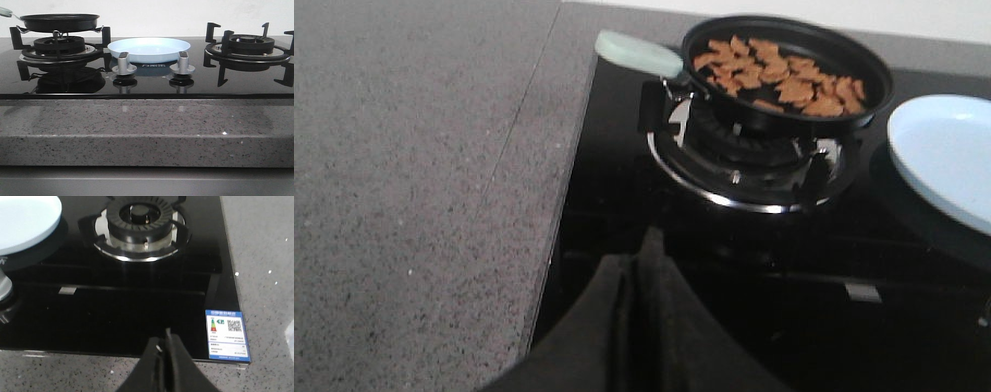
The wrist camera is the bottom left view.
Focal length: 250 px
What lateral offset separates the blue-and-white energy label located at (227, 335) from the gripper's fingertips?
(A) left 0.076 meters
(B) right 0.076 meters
(B) right 0.076 meters
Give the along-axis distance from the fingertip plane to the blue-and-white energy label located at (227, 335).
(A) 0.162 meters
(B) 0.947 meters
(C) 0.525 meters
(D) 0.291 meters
(A) 0.162 meters
